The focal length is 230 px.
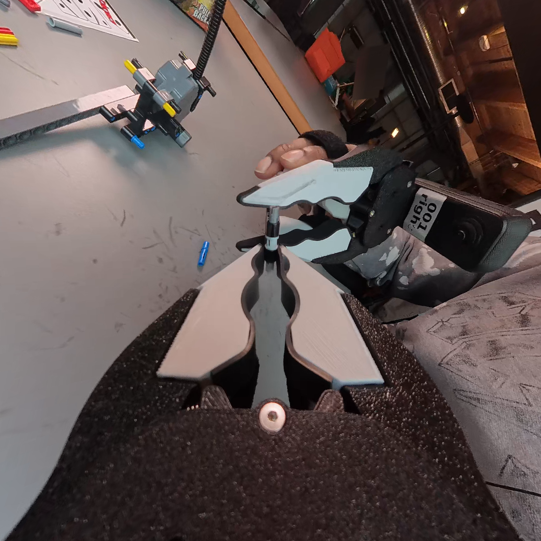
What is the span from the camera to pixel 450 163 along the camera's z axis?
4804 mm

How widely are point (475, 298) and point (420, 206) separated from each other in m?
0.168

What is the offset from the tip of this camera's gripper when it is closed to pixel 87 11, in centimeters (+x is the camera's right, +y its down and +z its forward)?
(-16.8, -22.3, 5.5)

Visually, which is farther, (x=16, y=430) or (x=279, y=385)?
(x=279, y=385)

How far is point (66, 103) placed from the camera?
0.459 feet

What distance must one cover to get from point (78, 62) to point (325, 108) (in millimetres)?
1190

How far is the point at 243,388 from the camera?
166 mm

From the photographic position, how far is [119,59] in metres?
0.214

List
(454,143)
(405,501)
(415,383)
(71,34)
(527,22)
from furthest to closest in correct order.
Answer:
(454,143)
(527,22)
(71,34)
(415,383)
(405,501)

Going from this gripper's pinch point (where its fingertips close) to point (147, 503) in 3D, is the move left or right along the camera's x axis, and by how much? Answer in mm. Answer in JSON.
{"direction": "left", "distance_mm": 21}

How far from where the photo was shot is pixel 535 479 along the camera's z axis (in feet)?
0.530

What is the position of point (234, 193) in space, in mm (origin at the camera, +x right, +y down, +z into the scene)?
(-43, -90, 267)

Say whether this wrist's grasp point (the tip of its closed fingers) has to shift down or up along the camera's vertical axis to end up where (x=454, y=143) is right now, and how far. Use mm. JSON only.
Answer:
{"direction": "up", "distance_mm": 2597}

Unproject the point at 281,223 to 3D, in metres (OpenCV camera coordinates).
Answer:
(0.009, -0.041, 0.199)

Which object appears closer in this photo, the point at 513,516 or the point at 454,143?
the point at 513,516

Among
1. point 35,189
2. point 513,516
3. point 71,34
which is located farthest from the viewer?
point 71,34

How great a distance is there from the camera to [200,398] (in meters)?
0.062

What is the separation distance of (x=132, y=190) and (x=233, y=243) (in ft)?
0.310

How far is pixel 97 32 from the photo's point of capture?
20.8 centimetres

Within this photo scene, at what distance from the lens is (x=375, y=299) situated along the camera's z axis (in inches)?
18.14

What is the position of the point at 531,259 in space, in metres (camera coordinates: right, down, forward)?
(0.302, -0.012, 0.262)

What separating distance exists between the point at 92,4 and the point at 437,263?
0.500 m

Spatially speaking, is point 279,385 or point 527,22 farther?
point 527,22

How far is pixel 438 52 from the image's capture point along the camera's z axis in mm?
4235

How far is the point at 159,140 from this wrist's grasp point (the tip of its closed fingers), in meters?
0.158

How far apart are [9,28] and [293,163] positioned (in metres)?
0.205

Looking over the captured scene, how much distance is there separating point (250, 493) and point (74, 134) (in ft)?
0.701
